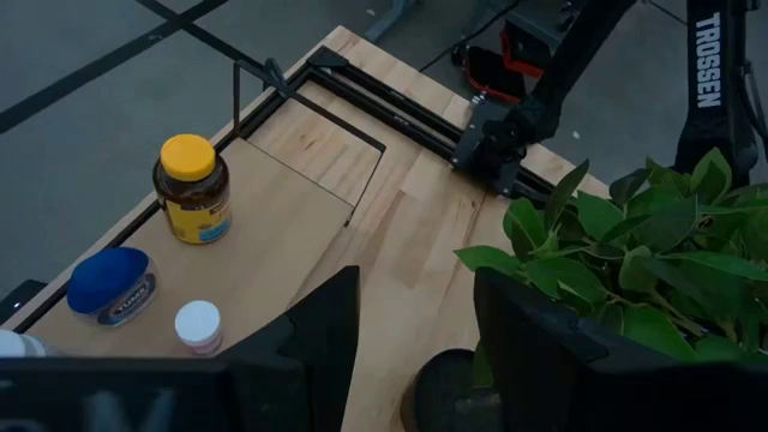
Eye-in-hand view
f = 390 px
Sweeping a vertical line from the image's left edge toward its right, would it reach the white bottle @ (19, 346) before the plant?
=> yes
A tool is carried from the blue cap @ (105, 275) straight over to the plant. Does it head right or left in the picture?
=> right
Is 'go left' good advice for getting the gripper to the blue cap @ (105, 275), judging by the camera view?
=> yes
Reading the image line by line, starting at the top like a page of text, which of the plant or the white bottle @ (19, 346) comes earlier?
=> the plant
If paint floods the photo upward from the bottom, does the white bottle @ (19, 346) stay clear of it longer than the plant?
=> no
